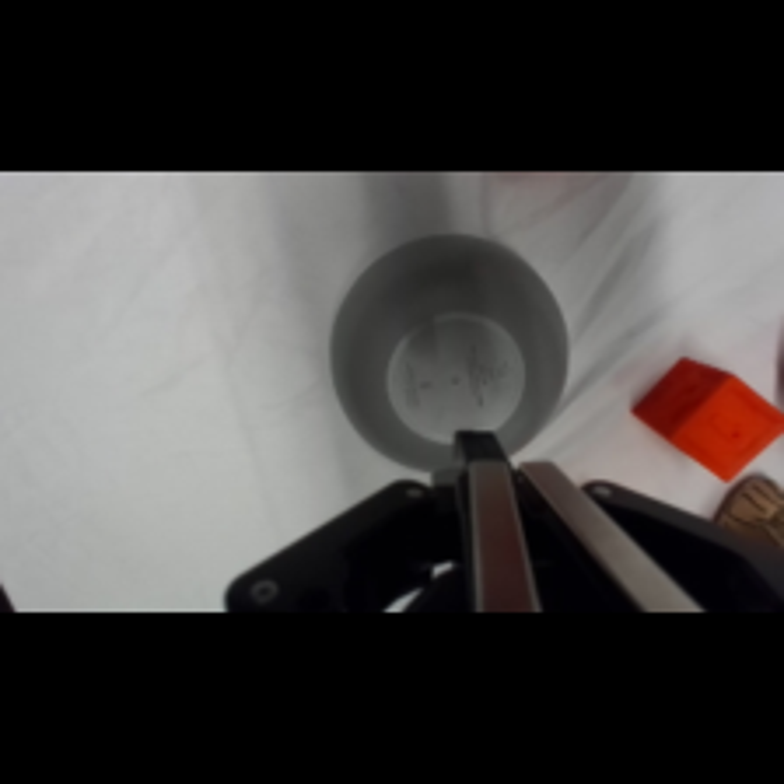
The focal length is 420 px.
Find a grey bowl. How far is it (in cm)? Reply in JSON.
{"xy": [439, 337], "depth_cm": 25.7}
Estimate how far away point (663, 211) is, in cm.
29.2
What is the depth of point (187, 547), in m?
0.372
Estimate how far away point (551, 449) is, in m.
0.341
